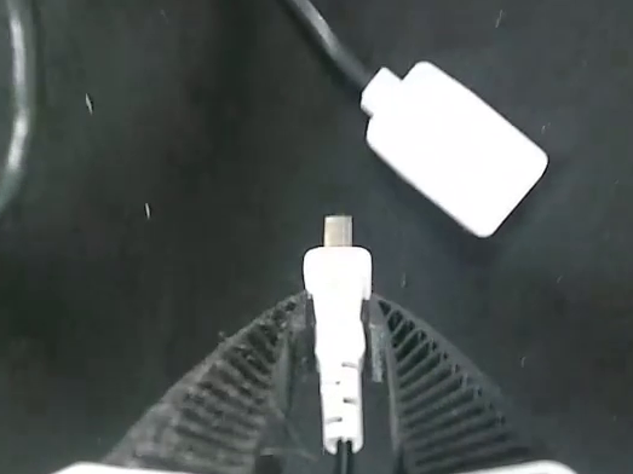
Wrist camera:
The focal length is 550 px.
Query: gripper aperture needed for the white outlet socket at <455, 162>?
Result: 3.2 cm
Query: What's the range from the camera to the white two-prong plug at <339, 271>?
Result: 12.6 cm
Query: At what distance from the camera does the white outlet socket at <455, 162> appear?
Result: 15.8 cm
